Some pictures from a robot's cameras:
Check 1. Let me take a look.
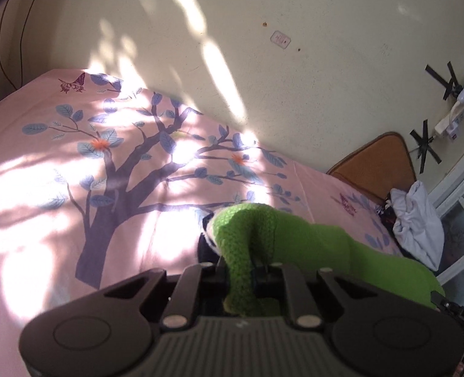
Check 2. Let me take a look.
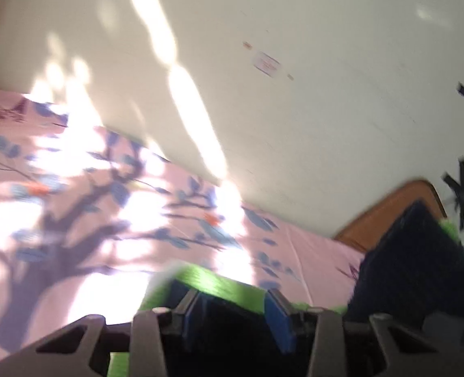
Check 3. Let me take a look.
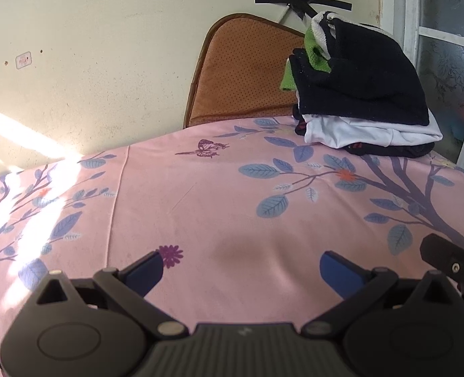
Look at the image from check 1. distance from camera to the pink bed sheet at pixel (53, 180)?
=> 0.180 metres or so.
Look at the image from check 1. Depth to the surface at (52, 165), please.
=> About 0.190 metres from the camera.
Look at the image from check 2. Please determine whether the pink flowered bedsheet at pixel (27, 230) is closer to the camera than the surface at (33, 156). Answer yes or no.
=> yes
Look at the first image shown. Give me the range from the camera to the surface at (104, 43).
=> Around 0.305 metres.
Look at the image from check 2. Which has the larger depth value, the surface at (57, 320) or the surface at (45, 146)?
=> The surface at (45, 146) is the farther one.
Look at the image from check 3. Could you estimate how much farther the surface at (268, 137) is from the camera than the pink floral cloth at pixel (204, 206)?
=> It's 0.117 metres farther away.
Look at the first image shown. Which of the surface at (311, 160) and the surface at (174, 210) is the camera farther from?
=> It's the surface at (311, 160).
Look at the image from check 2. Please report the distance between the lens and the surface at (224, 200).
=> The depth is 0.459 metres.
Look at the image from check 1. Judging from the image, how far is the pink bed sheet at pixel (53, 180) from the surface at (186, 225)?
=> About 0.154 metres.
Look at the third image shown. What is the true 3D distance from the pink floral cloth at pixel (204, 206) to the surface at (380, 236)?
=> I'd say 0.174 metres.
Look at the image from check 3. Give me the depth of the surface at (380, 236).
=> That's 0.196 metres.
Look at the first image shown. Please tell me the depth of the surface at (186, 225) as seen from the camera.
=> That's 0.229 metres.
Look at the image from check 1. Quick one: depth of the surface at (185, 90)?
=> 0.395 metres from the camera.
